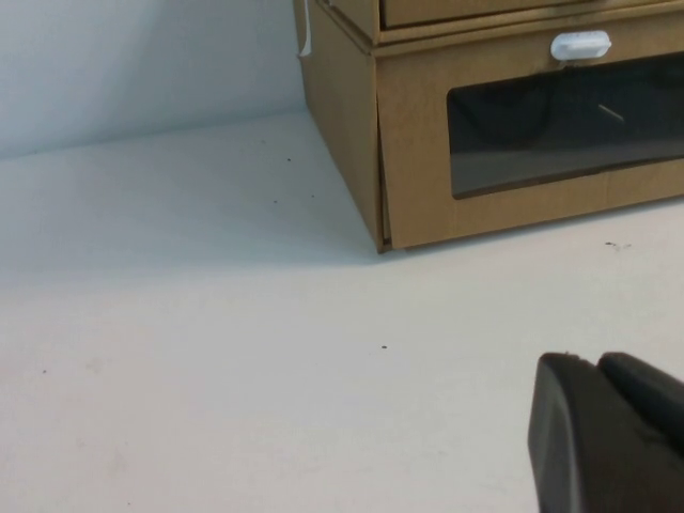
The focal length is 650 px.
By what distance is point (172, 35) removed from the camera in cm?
69.5

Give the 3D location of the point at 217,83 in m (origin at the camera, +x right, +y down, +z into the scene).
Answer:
(-0.134, -0.200, 0.730)

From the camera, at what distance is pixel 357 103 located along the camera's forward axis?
455 mm

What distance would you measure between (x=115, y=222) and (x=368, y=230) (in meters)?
0.22

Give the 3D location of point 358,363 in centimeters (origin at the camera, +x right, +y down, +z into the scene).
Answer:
(1.2, 5.9, 37.6)

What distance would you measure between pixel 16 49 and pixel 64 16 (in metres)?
0.06

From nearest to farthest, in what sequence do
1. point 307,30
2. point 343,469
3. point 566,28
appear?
point 343,469 < point 566,28 < point 307,30

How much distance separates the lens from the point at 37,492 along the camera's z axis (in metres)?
0.32

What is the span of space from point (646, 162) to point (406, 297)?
201 millimetres

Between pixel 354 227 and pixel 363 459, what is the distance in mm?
232

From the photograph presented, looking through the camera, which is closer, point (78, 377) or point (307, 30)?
point (78, 377)

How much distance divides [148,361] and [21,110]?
0.44m

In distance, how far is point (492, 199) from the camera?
0.46 m

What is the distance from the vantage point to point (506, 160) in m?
0.45

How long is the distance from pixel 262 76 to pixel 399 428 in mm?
514

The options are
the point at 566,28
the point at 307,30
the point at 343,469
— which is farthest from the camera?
the point at 307,30

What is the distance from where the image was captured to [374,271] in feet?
1.50

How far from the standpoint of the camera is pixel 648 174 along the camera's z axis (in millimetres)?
471

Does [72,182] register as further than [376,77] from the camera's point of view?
Yes

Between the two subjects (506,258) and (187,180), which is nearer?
(506,258)

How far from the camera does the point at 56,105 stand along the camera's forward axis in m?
0.71

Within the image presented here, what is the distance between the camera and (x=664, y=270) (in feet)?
1.39

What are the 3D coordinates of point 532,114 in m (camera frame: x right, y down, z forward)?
(0.129, -0.098, 0.432)
